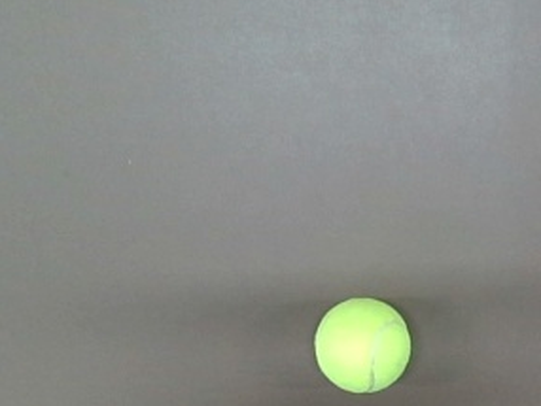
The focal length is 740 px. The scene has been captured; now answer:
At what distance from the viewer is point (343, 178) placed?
0.492m

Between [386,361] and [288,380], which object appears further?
[288,380]

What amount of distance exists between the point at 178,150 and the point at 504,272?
23.3 centimetres

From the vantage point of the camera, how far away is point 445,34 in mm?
471

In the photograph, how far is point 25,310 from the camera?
54.0 cm

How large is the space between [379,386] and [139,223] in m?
0.196

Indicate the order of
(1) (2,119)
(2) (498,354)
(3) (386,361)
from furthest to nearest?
(1) (2,119)
(2) (498,354)
(3) (386,361)

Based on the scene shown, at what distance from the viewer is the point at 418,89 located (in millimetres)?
477

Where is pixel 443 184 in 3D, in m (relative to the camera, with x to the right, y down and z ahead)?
(0.115, -0.013, 0.482)

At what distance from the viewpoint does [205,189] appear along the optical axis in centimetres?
50.8

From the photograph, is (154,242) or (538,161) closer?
(538,161)

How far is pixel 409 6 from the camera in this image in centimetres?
47.3

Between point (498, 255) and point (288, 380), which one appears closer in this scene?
point (498, 255)

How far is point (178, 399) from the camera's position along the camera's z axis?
20.91 inches

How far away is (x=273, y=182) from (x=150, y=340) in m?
0.143

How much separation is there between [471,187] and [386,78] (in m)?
0.091

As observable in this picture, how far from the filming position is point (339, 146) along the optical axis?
19.31 inches

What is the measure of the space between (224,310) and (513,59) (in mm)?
258

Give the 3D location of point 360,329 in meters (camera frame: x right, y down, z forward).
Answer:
(0.057, 0.080, 0.455)

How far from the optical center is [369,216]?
493mm

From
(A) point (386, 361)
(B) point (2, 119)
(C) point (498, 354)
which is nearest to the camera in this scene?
(A) point (386, 361)

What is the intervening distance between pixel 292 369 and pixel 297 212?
0.112 metres

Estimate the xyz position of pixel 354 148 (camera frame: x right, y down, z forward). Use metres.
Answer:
(0.057, -0.036, 0.489)
